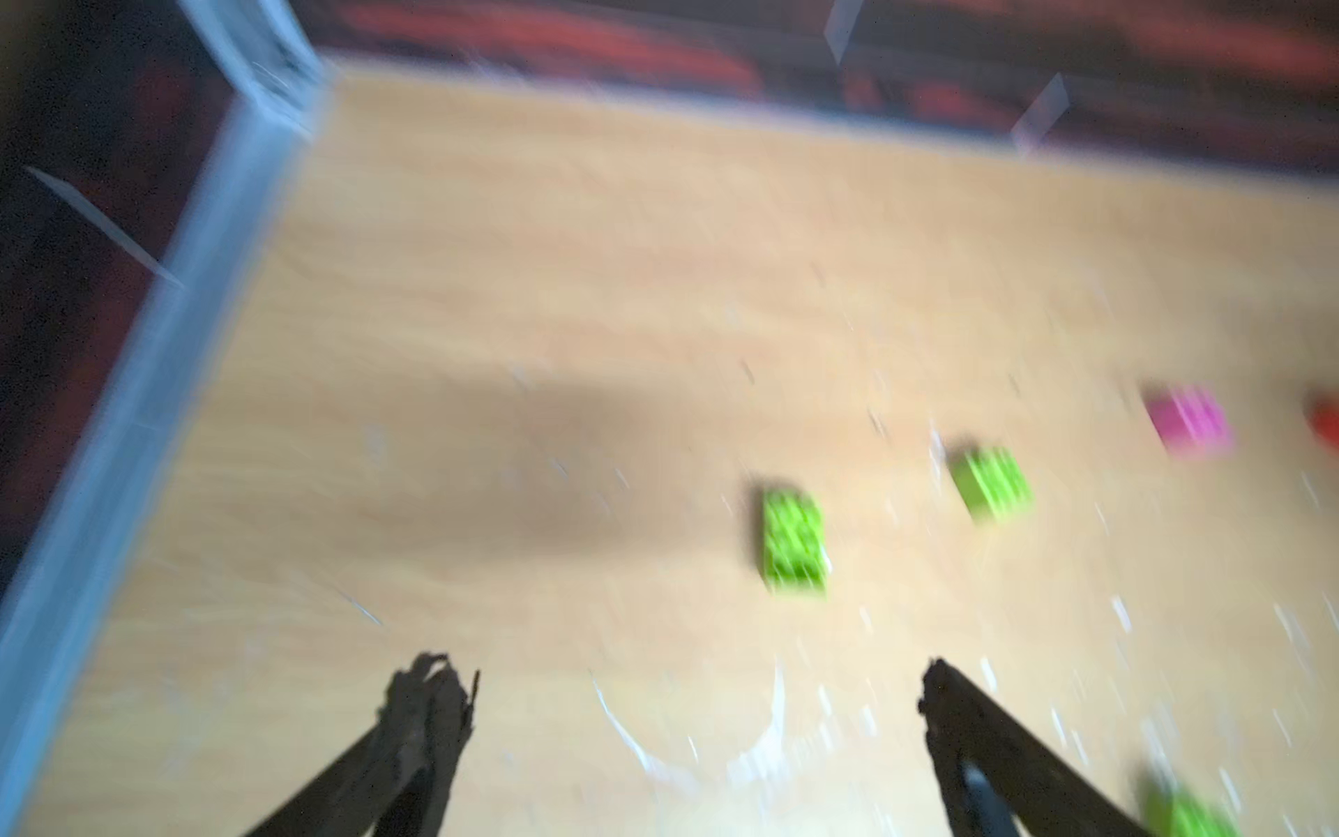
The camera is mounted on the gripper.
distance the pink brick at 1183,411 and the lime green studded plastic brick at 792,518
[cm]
approx. 30.6 cm
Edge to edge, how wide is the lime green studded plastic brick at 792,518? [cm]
approx. 3.4 cm
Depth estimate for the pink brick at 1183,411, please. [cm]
approx. 33.4 cm
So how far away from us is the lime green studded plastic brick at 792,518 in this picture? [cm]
approx. 27.1 cm
